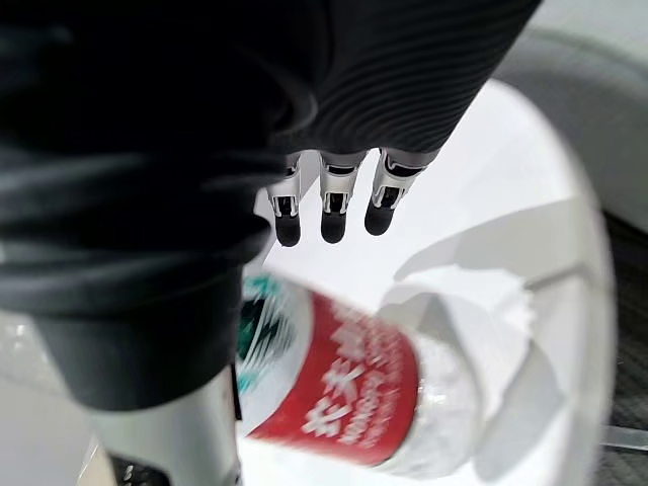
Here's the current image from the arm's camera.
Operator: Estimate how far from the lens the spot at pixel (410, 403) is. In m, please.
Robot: 0.126 m
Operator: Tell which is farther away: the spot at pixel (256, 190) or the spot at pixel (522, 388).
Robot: The spot at pixel (522, 388)
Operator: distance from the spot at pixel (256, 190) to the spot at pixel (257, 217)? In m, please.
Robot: 0.005 m
